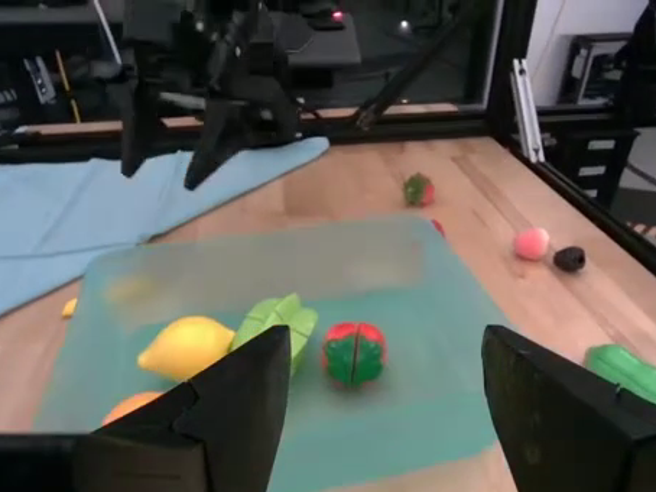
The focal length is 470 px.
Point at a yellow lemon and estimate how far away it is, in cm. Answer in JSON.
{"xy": [190, 346], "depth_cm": 30.2}
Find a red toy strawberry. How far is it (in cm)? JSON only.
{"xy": [418, 187], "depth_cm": 51.8}
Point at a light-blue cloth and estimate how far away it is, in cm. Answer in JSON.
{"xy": [51, 214], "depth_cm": 50.9}
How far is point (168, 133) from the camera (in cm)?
68.6
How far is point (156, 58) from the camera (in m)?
0.392
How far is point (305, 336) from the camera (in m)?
0.313
